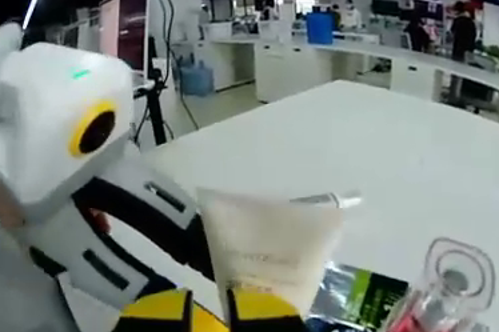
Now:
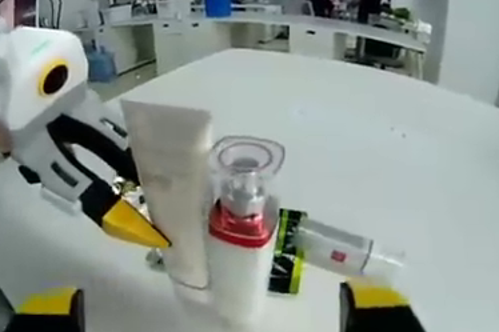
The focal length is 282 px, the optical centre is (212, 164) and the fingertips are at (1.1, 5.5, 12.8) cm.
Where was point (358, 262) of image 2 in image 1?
out of view
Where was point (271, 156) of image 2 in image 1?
[483, 277]
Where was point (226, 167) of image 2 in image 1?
[439, 283]
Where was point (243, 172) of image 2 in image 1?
[452, 294]
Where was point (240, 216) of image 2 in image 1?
out of view
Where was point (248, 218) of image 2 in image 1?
out of view
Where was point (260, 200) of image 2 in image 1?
[451, 322]
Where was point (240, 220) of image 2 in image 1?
out of view
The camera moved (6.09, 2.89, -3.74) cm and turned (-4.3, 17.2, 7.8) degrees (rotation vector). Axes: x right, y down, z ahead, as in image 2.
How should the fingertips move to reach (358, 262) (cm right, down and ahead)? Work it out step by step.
Same point in image 1: out of view, so can't triangulate
Estimated depth: about 24.0 cm
Right of the camera: about 14.5 cm
Down from the camera: about 9.8 cm
From the fingertips = (right, down, depth) - fingertips = (14.5, 9.8, 24.0) - (1.1, 5.5, 12.8) = (13.4, 4.3, 11.2) cm
Would closing now pinch that exact spot? no
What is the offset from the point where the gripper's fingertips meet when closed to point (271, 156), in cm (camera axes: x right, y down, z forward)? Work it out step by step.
Same point in image 1: (483, 277)
Lens distortion: too large to triangulate
Estimated depth: about 13.9 cm
Right of the camera = (x - centre x) * depth / focal length = (271 - 212) * 13.9 / 282 = 2.9 cm
Down from the camera = (y - centre y) * depth / focal length = (156 - 164) * 13.9 / 282 = -0.4 cm
From the fingertips = (right, down, depth) - fingertips = (2.9, -0.4, 13.9) - (1.1, 5.5, 12.8) = (1.8, -5.9, 1.1) cm
Would closing now pinch that exact spot? no
